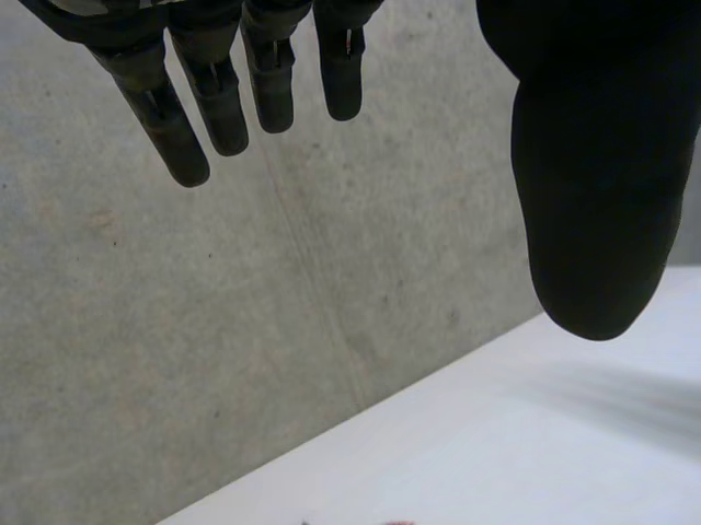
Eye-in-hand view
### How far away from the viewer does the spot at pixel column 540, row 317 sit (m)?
approximately 0.813 m

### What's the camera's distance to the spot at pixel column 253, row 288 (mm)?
approximately 639 mm

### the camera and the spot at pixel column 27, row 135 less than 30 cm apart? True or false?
false

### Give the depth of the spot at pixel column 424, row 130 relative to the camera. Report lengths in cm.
approximately 75.5 cm

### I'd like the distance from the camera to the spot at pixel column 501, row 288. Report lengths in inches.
approximately 31.8 in

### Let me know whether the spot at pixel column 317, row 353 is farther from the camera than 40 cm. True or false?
true

